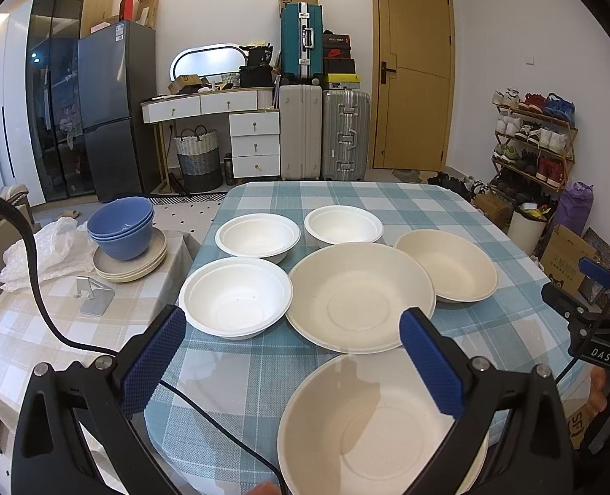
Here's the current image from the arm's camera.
Please compute the straight-line distance between the spot at pixel (386, 162) and the spot at pixel (322, 188).
a: 1361 mm b: 2434 mm c: 4351 mm d: 7781 mm
b
What distance is the spot at pixel (287, 146) from the camera at?
a: 1114 mm b: 591 mm c: 2097 mm
c
Say the depth of the spot at pixel (253, 397).
a: 281 mm b: 473 mm
a
From this vantage point, how far off is the spot at pixel (322, 188)?
a: 1594 mm b: 870 mm
b
Estimate the distance that separates the spot at pixel (376, 192) and the spot at pixel (253, 397).
a: 3331 mm b: 754 mm c: 359 mm d: 1585 mm
b
What's the camera's distance to the spot at pixel (386, 162)?
a: 1353 mm b: 2950 mm
b
I need to know: is the spot at pixel (376, 192) over 440 mm from the camera?
a: No b: Yes
b
Camera-to-spot at pixel (510, 290) range?
a: 1600 mm b: 219 mm c: 824 mm d: 424 mm
d
